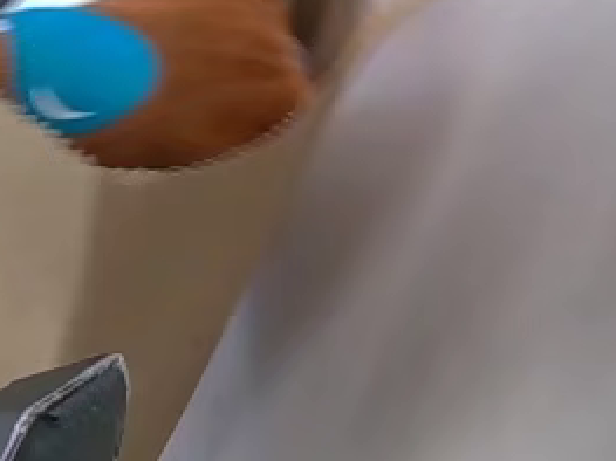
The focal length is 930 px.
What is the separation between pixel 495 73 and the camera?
0.246 m

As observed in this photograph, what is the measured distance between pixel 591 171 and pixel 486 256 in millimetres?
30

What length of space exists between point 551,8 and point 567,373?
11.1 cm

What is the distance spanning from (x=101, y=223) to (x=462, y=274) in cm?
9.8

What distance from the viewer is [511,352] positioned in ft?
0.622

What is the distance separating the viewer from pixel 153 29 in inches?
7.43

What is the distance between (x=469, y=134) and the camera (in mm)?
240

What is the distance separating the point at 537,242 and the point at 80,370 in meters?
0.134

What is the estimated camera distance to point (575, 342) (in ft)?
0.591

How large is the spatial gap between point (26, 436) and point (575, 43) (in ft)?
0.633

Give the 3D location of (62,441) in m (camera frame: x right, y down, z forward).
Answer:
(-0.021, 0.018, 0.079)

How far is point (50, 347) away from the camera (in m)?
0.154

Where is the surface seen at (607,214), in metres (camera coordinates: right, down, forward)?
(0.063, -0.003, 0.194)

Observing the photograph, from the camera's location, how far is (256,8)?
0.199 metres

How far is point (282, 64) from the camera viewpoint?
197 mm

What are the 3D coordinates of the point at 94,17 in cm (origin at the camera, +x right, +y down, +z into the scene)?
(-4.3, -4.3, 18.8)

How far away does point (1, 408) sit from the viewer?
0.078m
